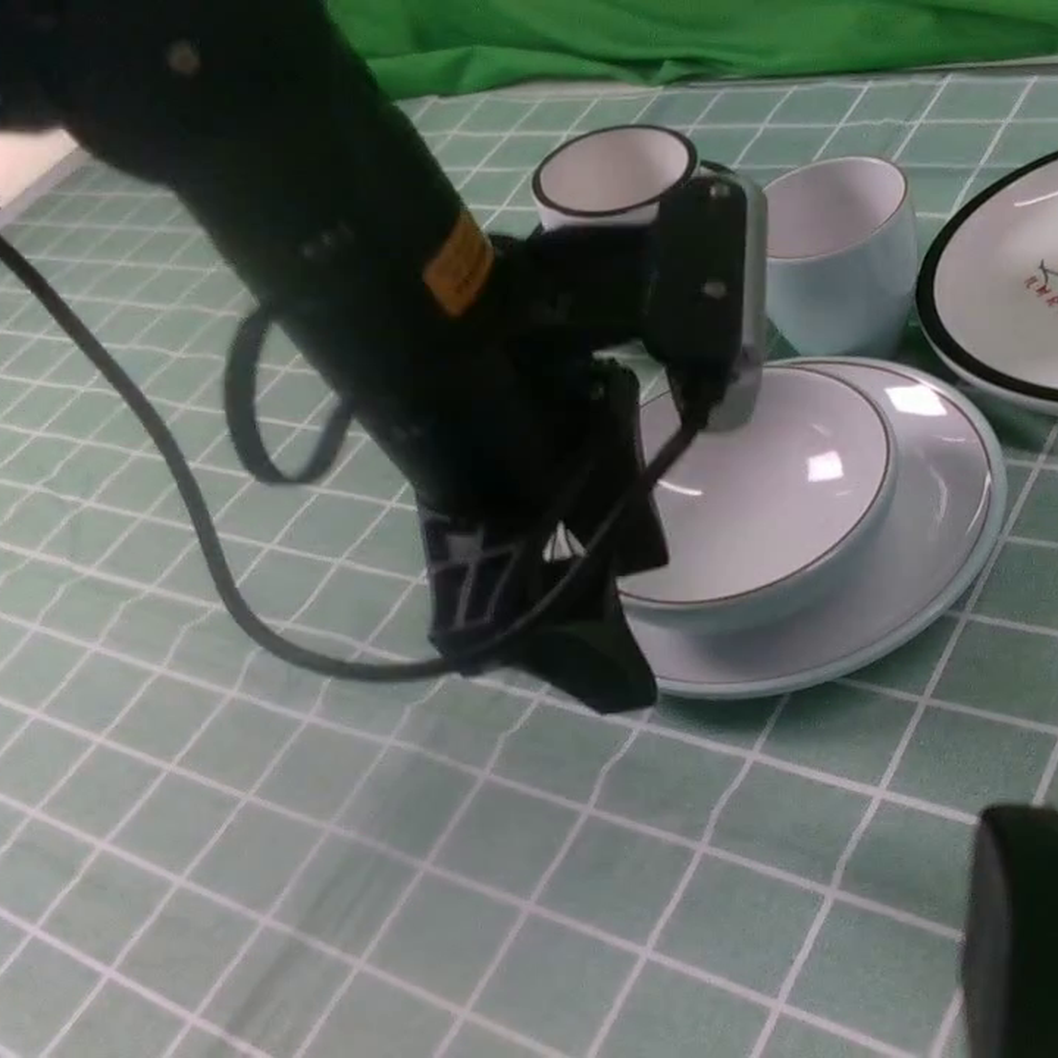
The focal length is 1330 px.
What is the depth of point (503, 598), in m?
0.38
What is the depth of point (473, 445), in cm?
36.6
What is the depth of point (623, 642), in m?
0.41
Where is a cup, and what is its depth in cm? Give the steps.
Location: (839, 207)
Endpoints: (841, 157), (843, 354)
Size in the image = √((843 − 841)² + (354 − 157)²) = 197 px
Physical size ≈ 8.3 cm
Distance from the camera = focal length × physical size / size in the image = 1330 × 8.3 / 197 = 56.0 cm
